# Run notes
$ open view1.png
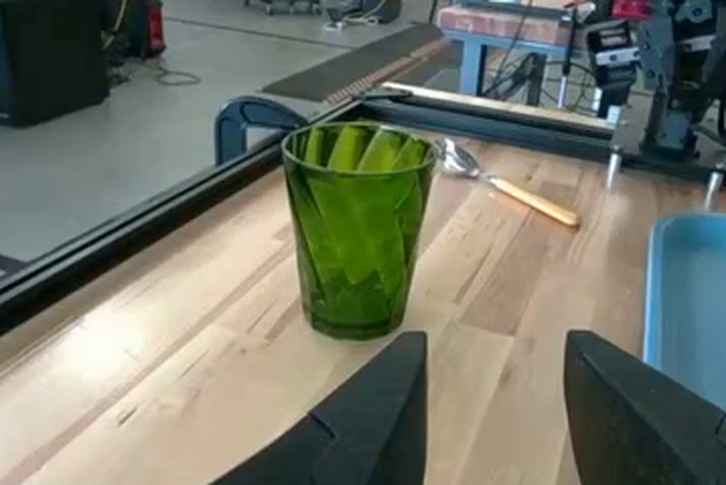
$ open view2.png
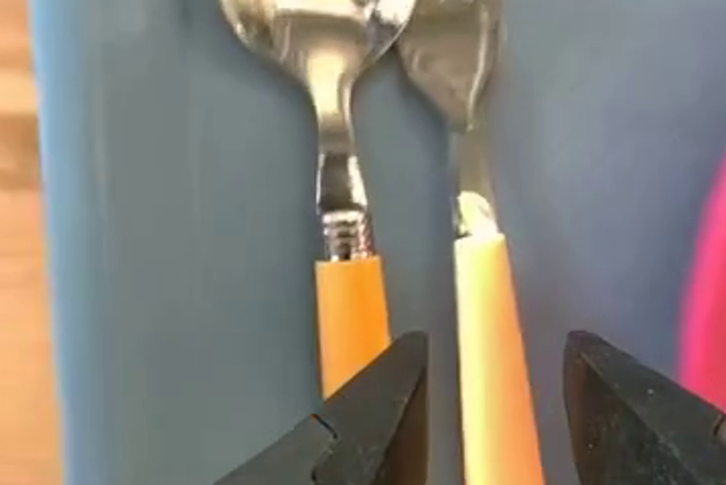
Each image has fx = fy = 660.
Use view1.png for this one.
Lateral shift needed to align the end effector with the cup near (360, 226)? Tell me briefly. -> Around 5.8 cm to the left.
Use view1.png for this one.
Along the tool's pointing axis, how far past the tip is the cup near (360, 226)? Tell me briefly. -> 25.4 cm more.
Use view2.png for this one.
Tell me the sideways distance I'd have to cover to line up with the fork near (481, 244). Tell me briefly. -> Close to 0.3 cm to the left.
